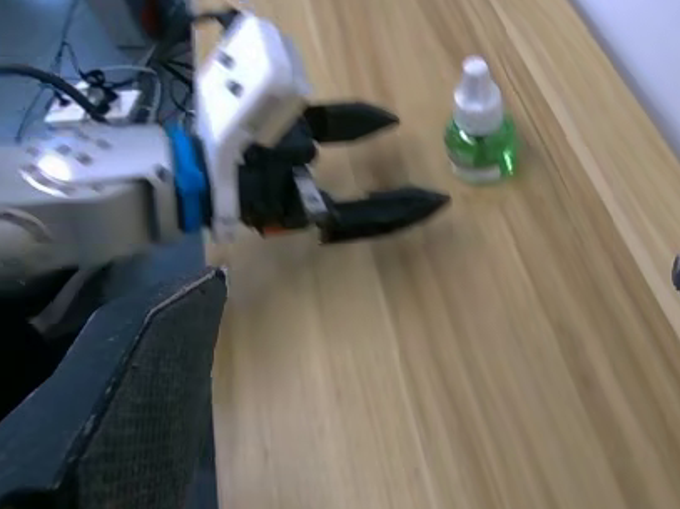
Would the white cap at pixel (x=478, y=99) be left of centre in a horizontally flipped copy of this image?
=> Yes
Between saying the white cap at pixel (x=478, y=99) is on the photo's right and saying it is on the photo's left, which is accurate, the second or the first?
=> The first
